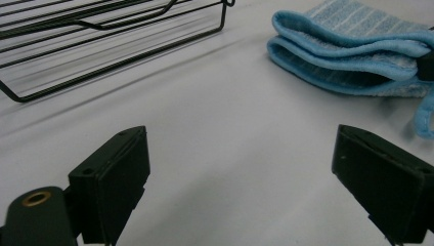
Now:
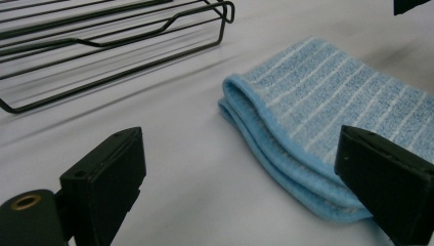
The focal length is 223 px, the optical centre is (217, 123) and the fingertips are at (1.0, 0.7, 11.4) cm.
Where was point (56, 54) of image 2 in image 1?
[58, 42]
